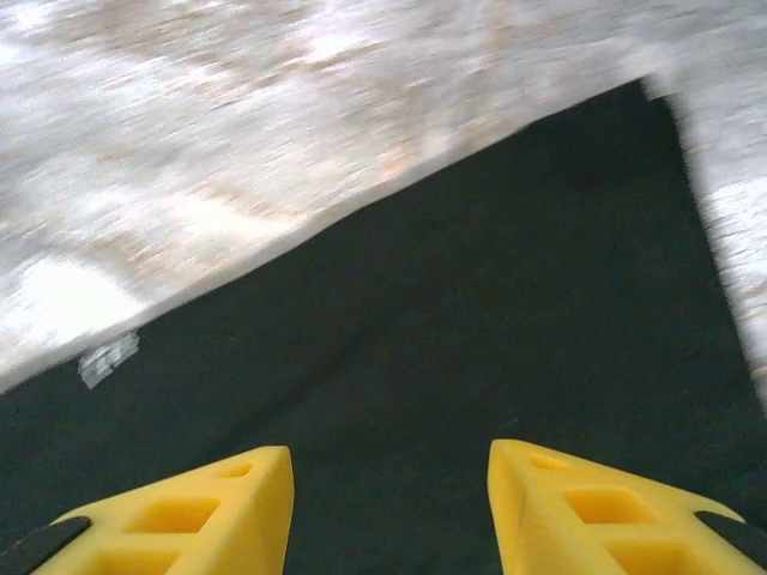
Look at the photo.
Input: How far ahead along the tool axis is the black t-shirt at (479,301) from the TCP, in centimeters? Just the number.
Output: 8.3
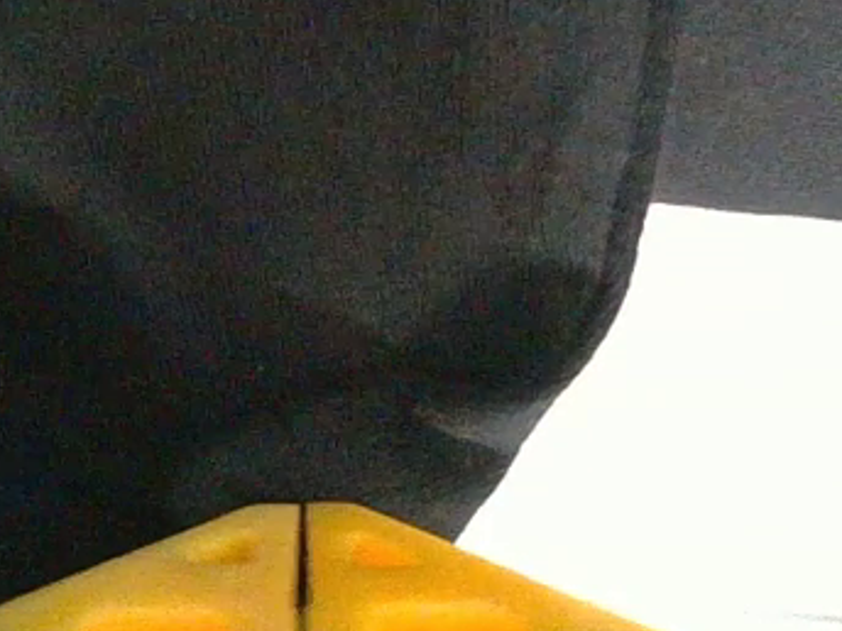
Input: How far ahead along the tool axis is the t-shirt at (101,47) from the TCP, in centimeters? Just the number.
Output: 3.0
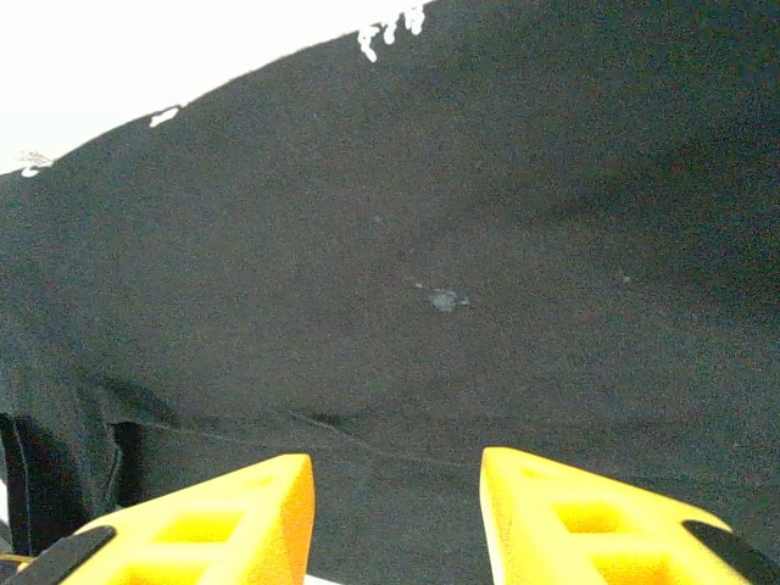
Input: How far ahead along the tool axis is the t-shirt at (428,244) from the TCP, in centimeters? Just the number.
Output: 9.2
